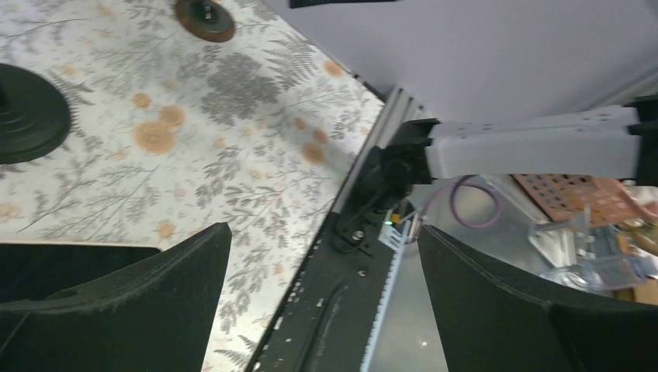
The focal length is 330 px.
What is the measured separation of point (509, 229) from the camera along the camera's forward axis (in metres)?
0.701

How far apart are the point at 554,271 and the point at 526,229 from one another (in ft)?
0.344

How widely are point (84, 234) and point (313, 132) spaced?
1.092 ft

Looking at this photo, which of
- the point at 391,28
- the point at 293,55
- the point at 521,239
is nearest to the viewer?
the point at 293,55

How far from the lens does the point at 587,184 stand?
0.709 m

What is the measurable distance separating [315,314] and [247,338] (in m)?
0.086

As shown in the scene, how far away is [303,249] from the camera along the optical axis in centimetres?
43.5

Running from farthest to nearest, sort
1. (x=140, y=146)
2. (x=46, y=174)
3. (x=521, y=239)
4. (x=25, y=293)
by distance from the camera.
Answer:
(x=521, y=239) → (x=140, y=146) → (x=46, y=174) → (x=25, y=293)

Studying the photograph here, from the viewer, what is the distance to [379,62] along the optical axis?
71.3 centimetres

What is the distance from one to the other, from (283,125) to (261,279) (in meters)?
0.239

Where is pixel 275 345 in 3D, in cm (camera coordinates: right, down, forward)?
(-6.1, 17.1, 36.5)

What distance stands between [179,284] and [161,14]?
1.728ft

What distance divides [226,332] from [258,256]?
0.295 ft

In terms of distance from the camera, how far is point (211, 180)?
1.357 feet

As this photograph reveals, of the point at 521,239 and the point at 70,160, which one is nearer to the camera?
the point at 70,160

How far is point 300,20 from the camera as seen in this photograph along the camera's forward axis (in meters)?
0.649

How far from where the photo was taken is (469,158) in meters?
0.384

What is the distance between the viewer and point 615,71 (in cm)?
57.0

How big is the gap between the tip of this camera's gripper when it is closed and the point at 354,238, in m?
0.330

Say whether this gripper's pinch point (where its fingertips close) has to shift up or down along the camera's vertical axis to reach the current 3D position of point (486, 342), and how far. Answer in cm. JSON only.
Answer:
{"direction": "down", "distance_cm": 2.2}

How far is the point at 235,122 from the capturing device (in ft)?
1.544

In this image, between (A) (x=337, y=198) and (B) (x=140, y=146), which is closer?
(B) (x=140, y=146)

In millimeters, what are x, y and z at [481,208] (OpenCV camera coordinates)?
(311, 40, 685)

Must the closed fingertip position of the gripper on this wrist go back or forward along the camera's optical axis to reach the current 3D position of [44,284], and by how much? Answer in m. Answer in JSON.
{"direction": "forward", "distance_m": 0.132}

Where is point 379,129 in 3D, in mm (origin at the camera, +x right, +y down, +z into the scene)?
(91, -113, 630)

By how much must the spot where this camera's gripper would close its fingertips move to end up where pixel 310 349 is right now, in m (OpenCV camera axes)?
(-0.021, 0.165, 0.233)

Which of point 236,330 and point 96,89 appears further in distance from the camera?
point 96,89
